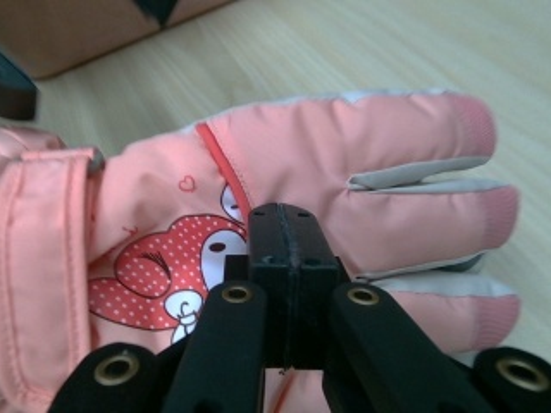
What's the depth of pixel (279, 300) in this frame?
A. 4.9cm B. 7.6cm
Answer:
B.
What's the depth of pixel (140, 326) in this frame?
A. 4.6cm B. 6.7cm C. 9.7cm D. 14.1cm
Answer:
C.
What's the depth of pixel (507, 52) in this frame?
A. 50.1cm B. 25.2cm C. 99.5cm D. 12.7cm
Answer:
B.
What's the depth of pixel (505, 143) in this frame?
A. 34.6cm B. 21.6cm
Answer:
B.
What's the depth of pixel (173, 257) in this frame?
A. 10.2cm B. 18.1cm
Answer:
A.
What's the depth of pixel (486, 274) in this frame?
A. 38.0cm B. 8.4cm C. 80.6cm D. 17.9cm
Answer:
D.
